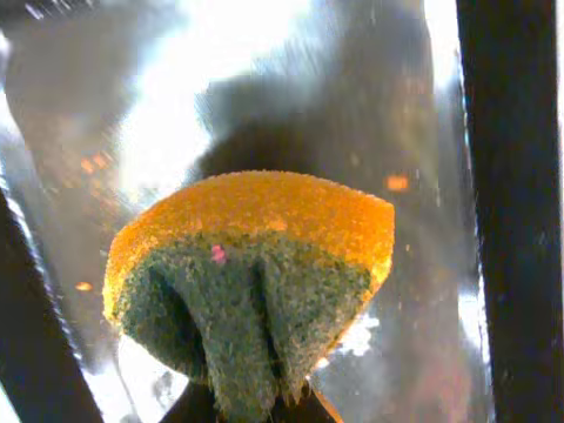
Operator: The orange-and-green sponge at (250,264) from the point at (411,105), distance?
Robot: 4.1 inches
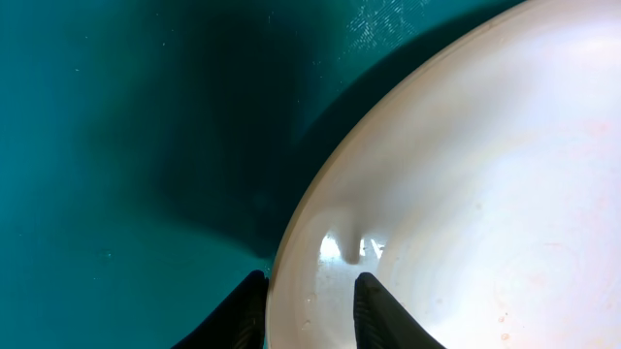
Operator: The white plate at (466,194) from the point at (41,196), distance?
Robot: 5.1 inches
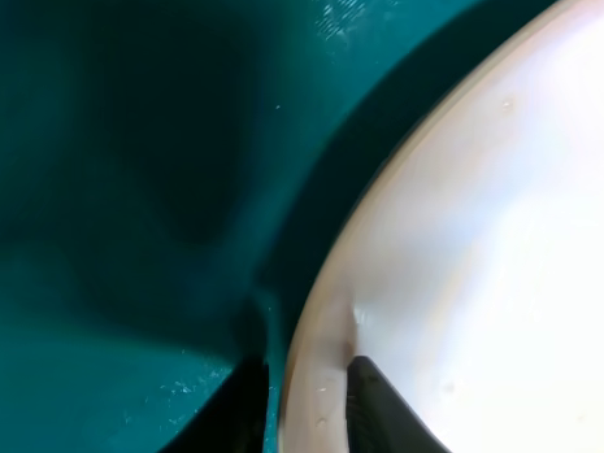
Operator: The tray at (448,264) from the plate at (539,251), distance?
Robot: 0.9 inches
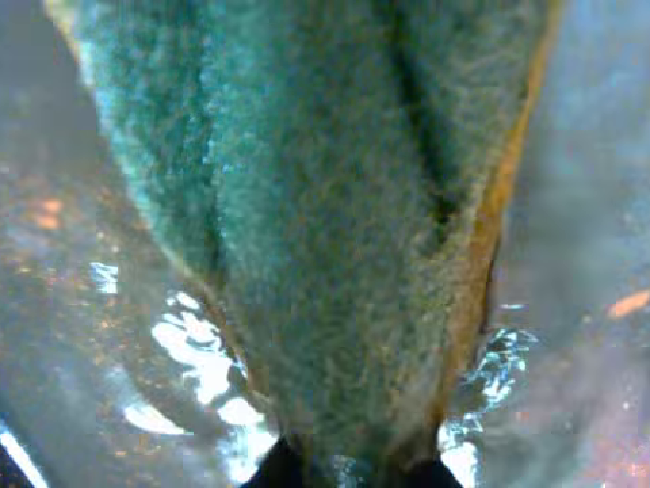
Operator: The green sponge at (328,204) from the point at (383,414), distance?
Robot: 1.4 inches
